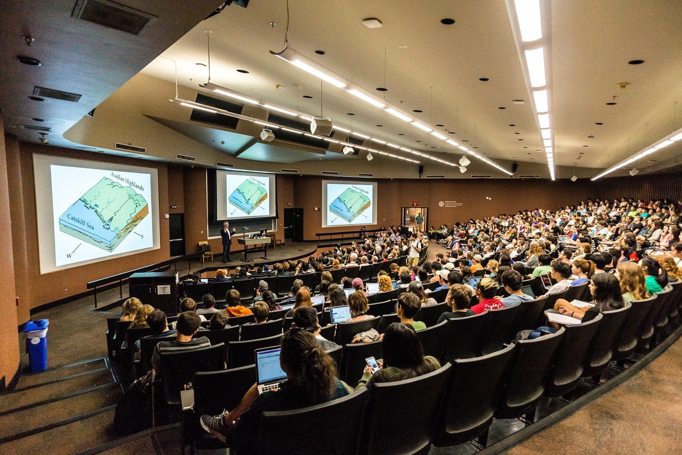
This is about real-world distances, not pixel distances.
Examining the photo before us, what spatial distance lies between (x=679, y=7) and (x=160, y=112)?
421 inches

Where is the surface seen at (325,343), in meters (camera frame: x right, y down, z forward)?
(-0.12, 0.95, 3.00)

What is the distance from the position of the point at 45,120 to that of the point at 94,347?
3.76 m

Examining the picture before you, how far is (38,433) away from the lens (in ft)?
11.4

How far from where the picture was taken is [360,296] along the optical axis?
406 centimetres

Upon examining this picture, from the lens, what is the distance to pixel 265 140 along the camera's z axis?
13.2m

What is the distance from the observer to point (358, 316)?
13.5 ft

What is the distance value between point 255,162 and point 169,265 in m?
5.80

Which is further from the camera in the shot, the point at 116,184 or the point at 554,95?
the point at 116,184

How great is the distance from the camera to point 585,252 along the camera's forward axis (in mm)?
6816

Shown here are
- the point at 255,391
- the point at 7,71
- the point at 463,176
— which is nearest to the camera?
the point at 255,391

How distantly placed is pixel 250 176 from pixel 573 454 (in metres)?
16.1

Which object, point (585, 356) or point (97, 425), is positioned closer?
point (585, 356)

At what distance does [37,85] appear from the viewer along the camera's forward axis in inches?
160

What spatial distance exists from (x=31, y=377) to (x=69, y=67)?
425 cm

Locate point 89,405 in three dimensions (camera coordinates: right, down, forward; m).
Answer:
(-2.77, 1.97, 4.06)

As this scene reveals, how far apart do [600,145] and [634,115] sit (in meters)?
5.36

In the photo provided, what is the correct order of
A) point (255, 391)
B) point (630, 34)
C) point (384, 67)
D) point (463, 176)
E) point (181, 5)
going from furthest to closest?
point (463, 176) → point (384, 67) → point (630, 34) → point (181, 5) → point (255, 391)

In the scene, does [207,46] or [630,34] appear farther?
[207,46]

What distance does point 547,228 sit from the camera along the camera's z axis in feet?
47.1

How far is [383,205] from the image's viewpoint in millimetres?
24062

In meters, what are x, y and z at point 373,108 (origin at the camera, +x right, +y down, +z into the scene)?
(0.88, -3.26, 10.05)

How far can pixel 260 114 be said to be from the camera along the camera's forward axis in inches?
480
